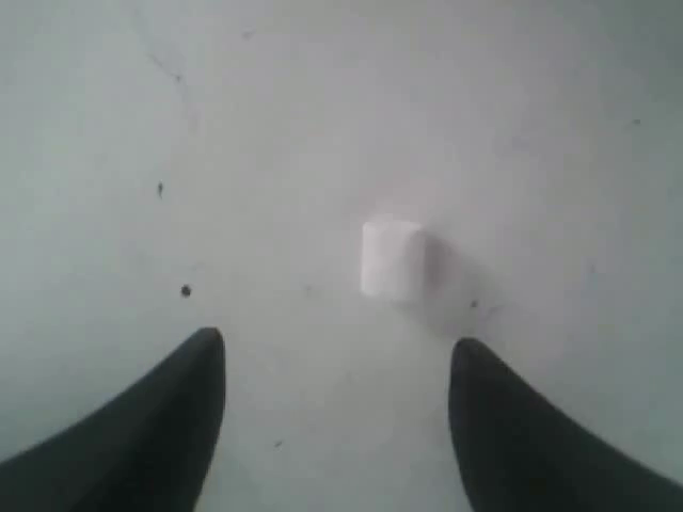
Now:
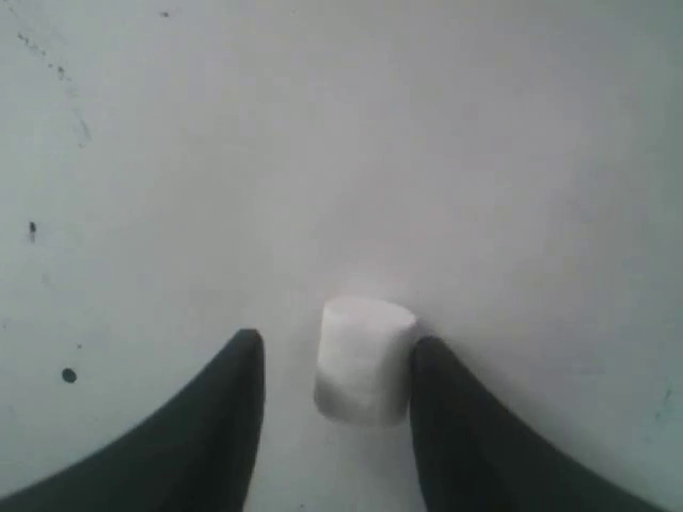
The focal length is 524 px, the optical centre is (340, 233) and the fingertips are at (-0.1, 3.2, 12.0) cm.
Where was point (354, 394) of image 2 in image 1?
[387, 277]
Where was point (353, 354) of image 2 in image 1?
[384, 251]
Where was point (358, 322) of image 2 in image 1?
[385, 230]
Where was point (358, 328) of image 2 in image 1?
[386, 234]
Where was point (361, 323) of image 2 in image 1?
[387, 231]
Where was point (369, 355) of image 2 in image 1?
[395, 250]
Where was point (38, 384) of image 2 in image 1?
[164, 300]
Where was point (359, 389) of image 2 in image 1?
[389, 273]
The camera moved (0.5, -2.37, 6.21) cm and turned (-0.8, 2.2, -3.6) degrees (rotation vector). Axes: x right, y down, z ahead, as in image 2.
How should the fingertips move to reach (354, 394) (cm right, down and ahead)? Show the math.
Same point in image 1: (387, 277)
Lens distortion: small
Corrected for the turn = (387, 277) rotated by (0.8, -2.2, 3.6) degrees = (364, 272)
Disparity in y = 272 - 394 = -122 px
Pixels from centre = 272 - 233 = 39 px
Depth = (focal length × move down - pixels from centre × move ahead) / disparity = (524 × (-2.37) - 39 × 6.21) / (-122) = (-1241.88 - 242.19) / (-122) = -1484.07 / (-122) = 12.2 cm
Right of the camera = (x - centre x) × depth / focal length = (354 - 340) × 12.2 / 524 = 0.3 cm
Down from the camera = (y - centre y) × depth / focal length = (394 - 233) × 12.2 / 524 = 3.7 cm
Offset = (right, down, depth) - fingertips = (0.3, 3.7, 12.2) - (-0.1, 3.2, 12.0) = (0.4, 0.5, 0.2) cm
Between the fingers? yes
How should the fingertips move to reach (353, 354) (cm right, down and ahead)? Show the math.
Same point in image 1: (384, 251)
Lens distortion: small
Corrected for the turn = (384, 251) rotated by (0.8, -2.2, 3.6) degrees = (363, 246)
Disparity in y = 246 - 354 = -108 px
Pixels from centre = 246 - 233 = 13 px
Depth = (focal length × move down - pixels from centre × move ahead) / disparity = (524 × (-2.37) - 13 × 6.21) / (-108) = (-1241.88 - 80.73) / (-108) = -1322.61 / (-108) = 12.2 cm
Right of the camera = (x - centre x) × depth / focal length = (353 - 340) × 12.2 / 524 = 0.3 cm
Down from the camera = (y - centre y) × depth / focal length = (354 - 233) × 12.2 / 524 = 2.8 cm
Offset = (right, down, depth) - fingertips = (0.3, 2.8, 12.2) - (-0.1, 3.2, 12.0) = (0.4, -0.4, 0.2) cm
Between the fingers? yes
